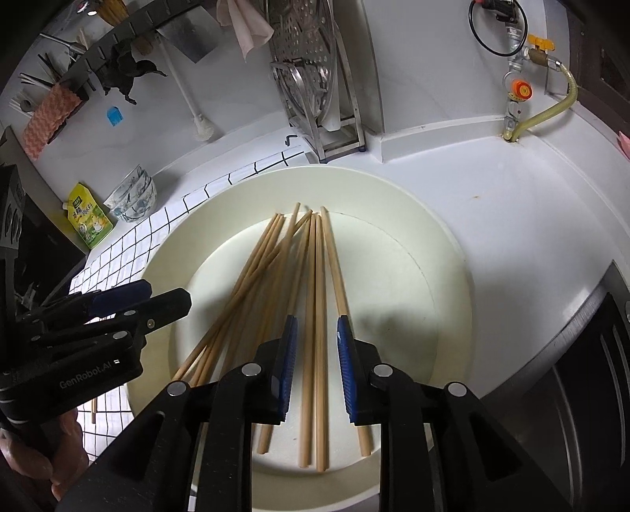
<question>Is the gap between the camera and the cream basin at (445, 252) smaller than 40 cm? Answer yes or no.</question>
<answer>Yes.</answer>
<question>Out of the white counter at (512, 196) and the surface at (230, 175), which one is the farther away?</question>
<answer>surface at (230, 175)</answer>
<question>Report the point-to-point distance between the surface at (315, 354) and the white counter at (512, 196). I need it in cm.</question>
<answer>32.8</answer>
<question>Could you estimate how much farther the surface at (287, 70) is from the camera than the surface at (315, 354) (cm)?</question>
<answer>7.1</answer>
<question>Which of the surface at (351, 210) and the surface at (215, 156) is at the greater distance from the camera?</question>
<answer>surface at (215, 156)</answer>
